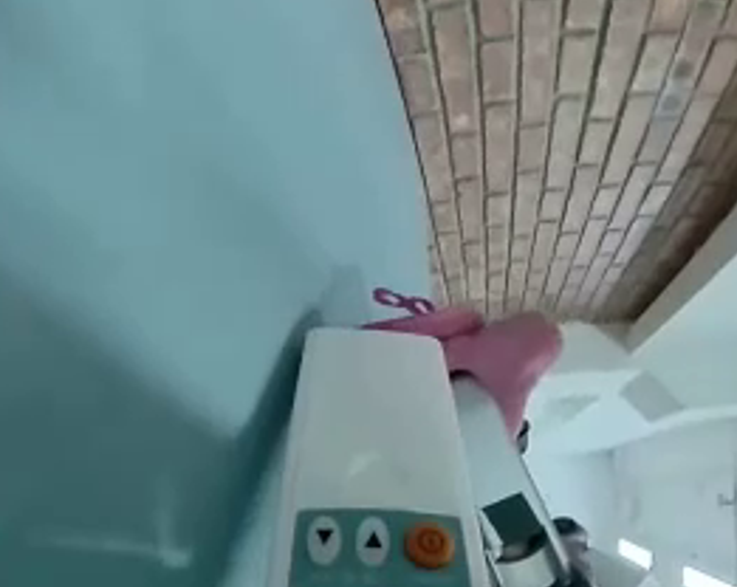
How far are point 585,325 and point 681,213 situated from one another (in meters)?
0.725

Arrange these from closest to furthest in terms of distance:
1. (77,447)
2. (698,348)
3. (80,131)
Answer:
1. (77,447)
2. (80,131)
3. (698,348)

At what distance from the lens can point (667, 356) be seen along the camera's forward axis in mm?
1397

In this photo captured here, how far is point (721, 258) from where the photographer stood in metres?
0.817

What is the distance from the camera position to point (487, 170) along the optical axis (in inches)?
32.17

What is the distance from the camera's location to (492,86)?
644mm

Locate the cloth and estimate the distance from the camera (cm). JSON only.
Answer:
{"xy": [470, 340], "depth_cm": 19.6}

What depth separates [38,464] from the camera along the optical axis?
59 millimetres

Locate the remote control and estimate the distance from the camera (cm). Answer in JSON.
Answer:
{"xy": [376, 582], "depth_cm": 7.8}

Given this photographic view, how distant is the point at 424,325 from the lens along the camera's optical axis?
0.193 metres

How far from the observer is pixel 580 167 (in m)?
0.793

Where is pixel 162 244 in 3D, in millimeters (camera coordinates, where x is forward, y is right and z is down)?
(110, -54, -15)

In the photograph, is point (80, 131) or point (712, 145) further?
point (712, 145)

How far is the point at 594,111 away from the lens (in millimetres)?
668

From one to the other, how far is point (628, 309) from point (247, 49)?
1517mm

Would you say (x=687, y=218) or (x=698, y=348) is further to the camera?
(x=698, y=348)

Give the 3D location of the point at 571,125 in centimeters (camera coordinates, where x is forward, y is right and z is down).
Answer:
(70.1, 33.7, -29.8)

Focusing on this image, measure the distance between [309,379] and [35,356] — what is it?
0.070 metres

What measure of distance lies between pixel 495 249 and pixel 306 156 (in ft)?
2.972
